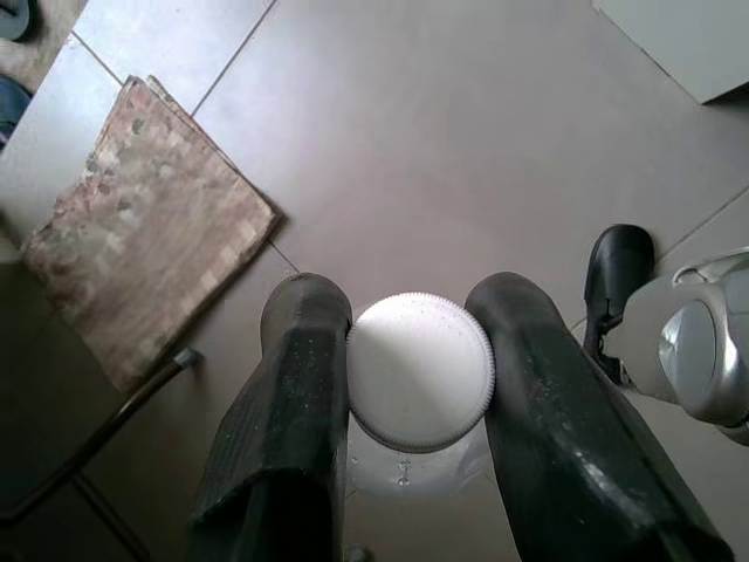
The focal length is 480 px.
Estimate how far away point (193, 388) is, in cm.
78.2
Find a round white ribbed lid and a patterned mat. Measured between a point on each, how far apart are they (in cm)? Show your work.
Round white ribbed lid: pixel (419, 369), depth ≈ 8.0 cm
Patterned mat: pixel (139, 223), depth ≈ 74.3 cm
Gap in the image plane ≈ 40.4 cm
Depth gap = 74.3 - 8.0 = 66.3 cm
Straight-line distance = sqrt(gap in the image plane^2 + depth gap^2) = sqrt(40.4^2 + 66.3^2) = 77.6 cm
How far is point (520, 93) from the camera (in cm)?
57.9
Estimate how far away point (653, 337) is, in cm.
30.3
